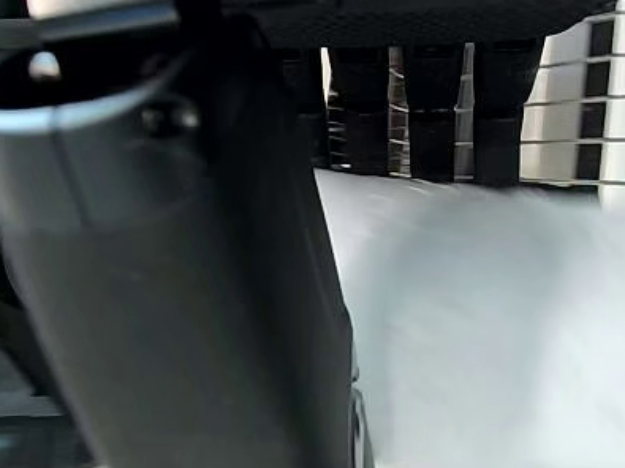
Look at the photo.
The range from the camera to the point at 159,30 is 0.051 metres.
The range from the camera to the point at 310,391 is 0.066 metres.
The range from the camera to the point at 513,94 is 0.114 metres.
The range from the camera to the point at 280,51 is 0.103 metres.
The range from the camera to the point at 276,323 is 0.059 metres.
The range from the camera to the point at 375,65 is 0.120 metres.
